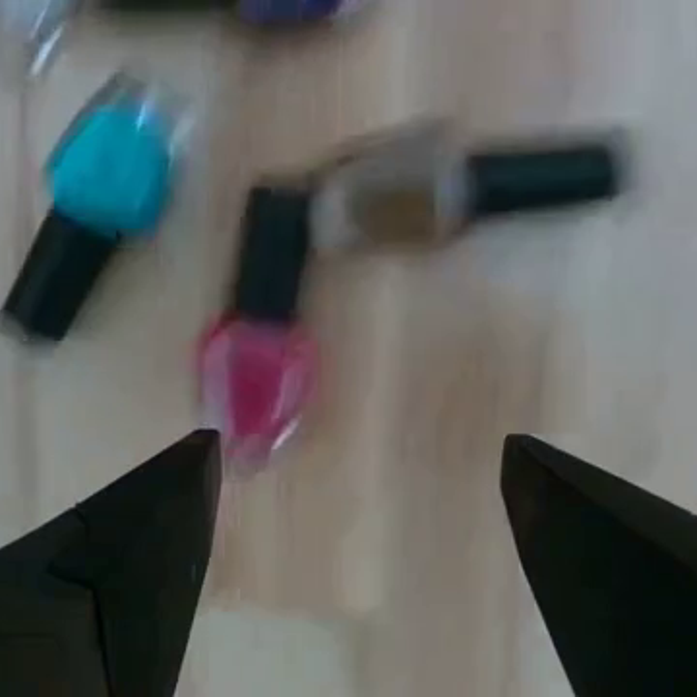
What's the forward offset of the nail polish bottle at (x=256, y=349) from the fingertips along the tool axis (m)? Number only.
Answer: 0.034
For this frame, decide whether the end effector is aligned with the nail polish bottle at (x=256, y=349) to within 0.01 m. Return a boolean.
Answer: False
